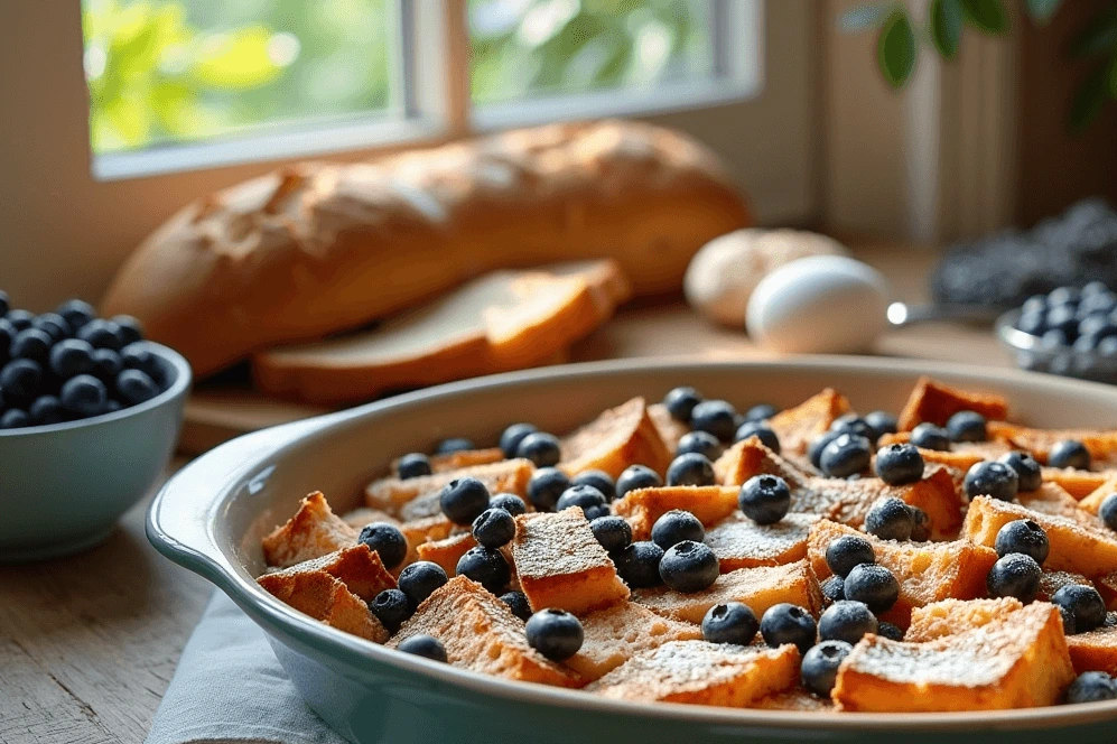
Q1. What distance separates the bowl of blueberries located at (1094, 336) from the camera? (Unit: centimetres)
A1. 118.6

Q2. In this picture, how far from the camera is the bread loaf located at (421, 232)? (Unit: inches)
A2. 48.4

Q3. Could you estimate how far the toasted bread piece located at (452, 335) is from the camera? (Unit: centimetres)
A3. 119.7

